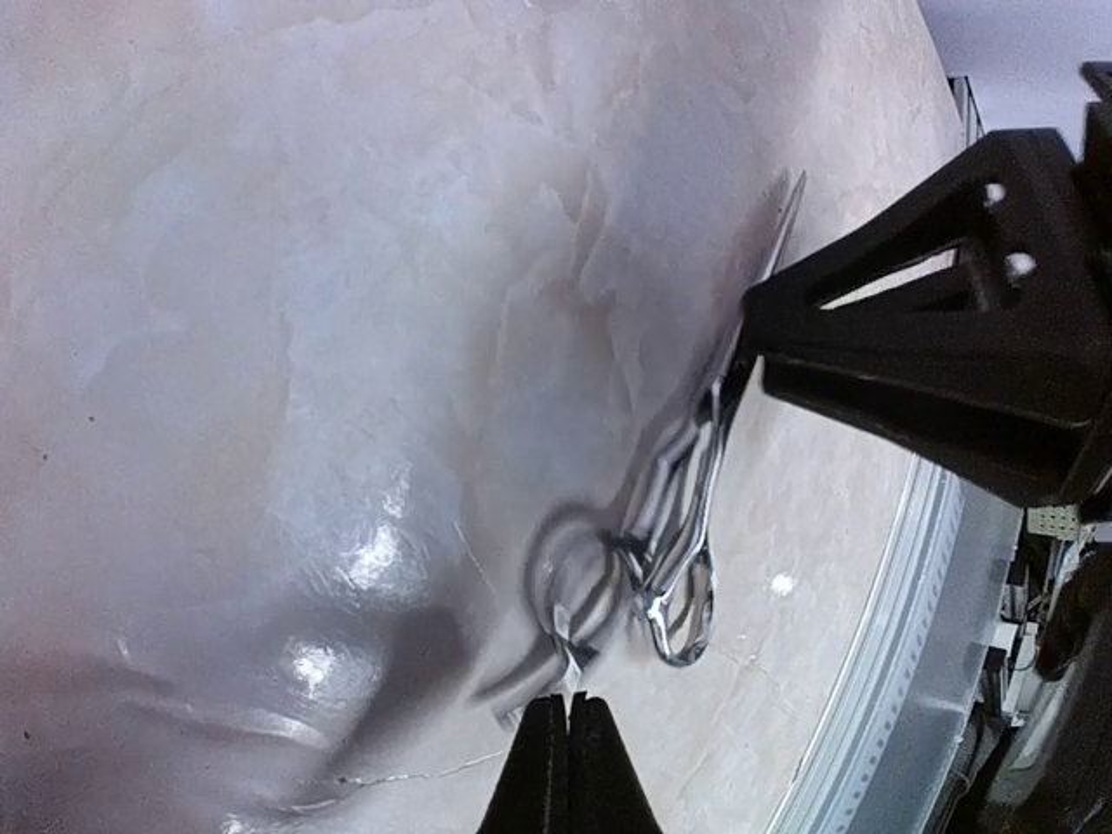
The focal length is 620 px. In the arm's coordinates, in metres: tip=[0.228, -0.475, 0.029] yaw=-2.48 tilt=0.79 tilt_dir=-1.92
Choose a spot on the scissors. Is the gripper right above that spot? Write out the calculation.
Scissors: pixel (577, 595)
Spot straight below the gripper: (493, 679)
Offset right in the picture ≈ 0.022 m
Offset up in the picture ≈ 0.012 m
Picture right, in the arm's axes = (cos(yaw), sin(yaw)) = (cos(-2.48), sin(-2.48)) = (-0.789, -0.614)
Picture up, in the arm's axes = (-sin(yaw), cos(yaw)) = (0.614, -0.789)
Move = offset right × picture right + offset up × picture up = 0.022 × (-0.789, -0.614) + 0.012 × (0.614, -0.789) = (-0.010, -0.023) m
Goal = tip + move = (0.228, -0.475) + (-0.010, -0.023) = (0.218, -0.498) m
Length of the move = √((-0.010)² + (-0.023)²) = 0.025 m
Lined up (within 0.02 m)? 0.025 ≥ 0.02, so no
